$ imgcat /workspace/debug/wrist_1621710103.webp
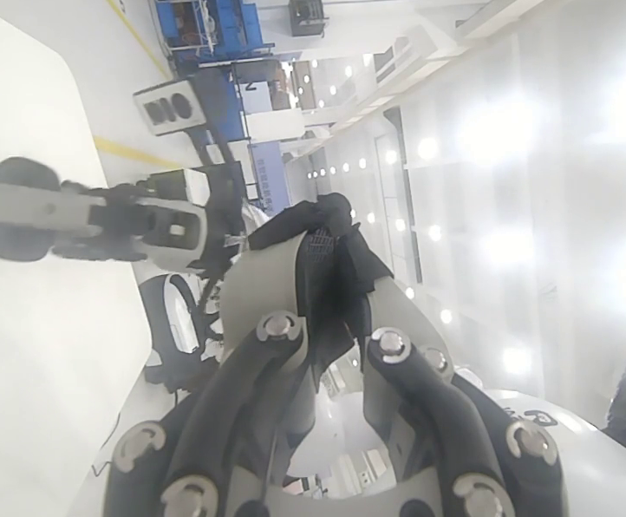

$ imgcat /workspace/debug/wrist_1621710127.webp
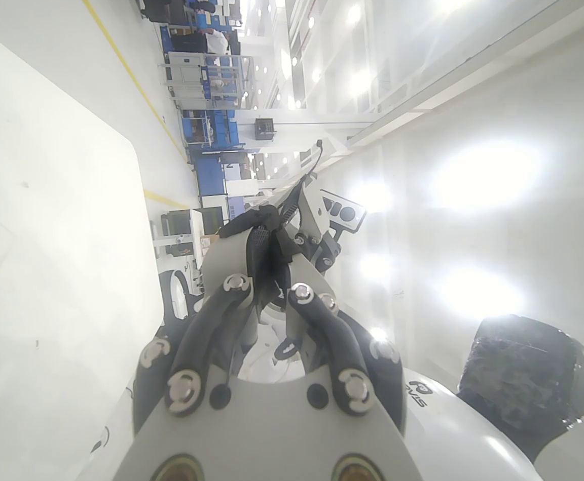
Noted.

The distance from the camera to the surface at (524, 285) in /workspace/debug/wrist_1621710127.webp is 243.3 cm.
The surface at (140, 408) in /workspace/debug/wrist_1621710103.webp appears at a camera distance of 260.3 cm.
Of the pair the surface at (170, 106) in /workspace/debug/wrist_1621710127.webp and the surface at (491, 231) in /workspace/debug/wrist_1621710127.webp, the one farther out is the surface at (170, 106) in /workspace/debug/wrist_1621710127.webp.
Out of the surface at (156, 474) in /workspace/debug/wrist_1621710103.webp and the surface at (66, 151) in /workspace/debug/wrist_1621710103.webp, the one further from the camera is the surface at (66, 151) in /workspace/debug/wrist_1621710103.webp.
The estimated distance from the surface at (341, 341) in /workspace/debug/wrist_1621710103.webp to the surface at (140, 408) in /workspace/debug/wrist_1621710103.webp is 285.3 cm.
